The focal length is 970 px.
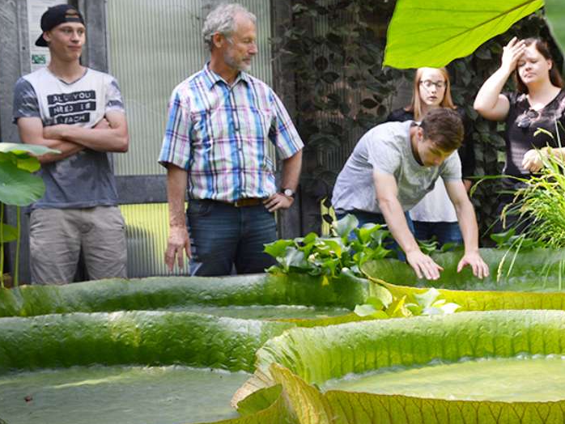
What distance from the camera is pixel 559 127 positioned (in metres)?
3.47

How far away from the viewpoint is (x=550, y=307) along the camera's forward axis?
1.95 meters

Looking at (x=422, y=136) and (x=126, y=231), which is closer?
(x=422, y=136)

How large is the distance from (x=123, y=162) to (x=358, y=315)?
9.81 ft

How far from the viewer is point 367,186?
10.9 feet

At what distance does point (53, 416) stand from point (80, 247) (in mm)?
2197

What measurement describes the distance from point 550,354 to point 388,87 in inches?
140

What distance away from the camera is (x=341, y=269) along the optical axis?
2.48 metres

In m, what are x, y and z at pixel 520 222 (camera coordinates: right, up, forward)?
(0.83, -0.04, 3.33)

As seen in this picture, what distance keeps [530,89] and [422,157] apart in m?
0.73

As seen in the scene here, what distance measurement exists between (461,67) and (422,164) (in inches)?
98.4

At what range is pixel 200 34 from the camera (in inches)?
192

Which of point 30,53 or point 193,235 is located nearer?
point 193,235

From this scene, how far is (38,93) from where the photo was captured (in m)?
3.44

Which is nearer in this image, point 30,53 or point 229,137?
point 229,137

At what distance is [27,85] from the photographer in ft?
11.3

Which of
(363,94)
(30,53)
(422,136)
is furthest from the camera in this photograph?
(363,94)

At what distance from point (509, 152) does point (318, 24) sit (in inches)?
73.9

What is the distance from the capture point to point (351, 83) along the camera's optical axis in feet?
17.1

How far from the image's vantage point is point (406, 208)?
3.34m

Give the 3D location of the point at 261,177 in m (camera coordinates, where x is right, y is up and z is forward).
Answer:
(-0.07, 0.12, 3.36)

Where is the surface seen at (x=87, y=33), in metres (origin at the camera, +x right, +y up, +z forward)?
(-0.91, 0.83, 4.60)

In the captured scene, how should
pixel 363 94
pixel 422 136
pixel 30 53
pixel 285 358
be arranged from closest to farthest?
pixel 285 358 < pixel 422 136 < pixel 30 53 < pixel 363 94
